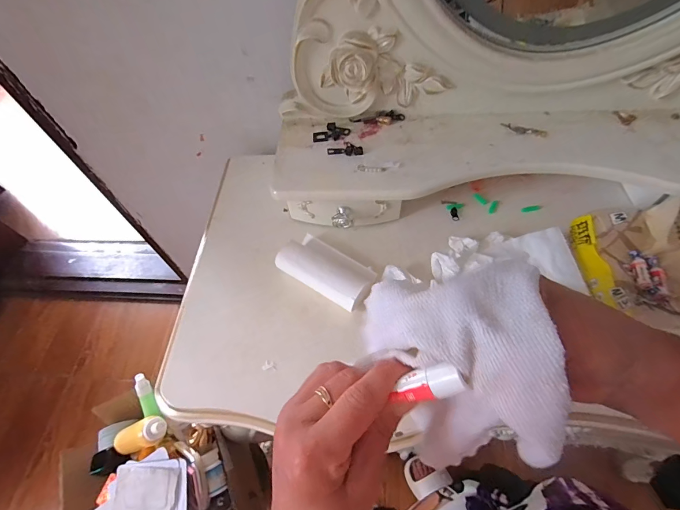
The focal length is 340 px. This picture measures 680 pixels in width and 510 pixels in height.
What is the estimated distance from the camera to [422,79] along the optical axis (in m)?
0.47

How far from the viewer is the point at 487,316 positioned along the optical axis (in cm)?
17.0

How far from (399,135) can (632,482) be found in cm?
44.6

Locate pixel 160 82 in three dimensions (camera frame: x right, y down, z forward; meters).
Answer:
(-0.319, -0.305, 0.608)

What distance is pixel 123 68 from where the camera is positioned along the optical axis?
597mm

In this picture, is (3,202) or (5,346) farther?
(3,202)

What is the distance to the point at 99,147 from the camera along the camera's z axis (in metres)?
0.73

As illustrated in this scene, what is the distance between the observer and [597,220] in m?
0.45

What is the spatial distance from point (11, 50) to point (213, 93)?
0.33m

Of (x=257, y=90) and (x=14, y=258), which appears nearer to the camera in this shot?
(x=257, y=90)

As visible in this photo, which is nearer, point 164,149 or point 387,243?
point 387,243

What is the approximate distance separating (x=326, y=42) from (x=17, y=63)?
55.6 cm

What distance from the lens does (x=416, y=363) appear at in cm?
18.8

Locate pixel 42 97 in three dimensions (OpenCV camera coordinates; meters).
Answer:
(-0.549, -0.290, 0.633)

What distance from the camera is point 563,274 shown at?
449 mm

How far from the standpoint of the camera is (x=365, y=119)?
526 millimetres

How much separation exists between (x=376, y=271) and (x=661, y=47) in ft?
1.46

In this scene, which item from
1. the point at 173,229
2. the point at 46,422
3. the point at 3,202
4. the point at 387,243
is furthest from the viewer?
the point at 3,202

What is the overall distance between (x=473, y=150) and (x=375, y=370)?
394 mm

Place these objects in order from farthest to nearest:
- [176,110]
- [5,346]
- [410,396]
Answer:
1. [5,346]
2. [176,110]
3. [410,396]

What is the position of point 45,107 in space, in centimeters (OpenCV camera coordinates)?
(-55.7, -27.9, 64.8)

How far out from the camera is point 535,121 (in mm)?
497

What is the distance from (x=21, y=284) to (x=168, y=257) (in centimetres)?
113.3
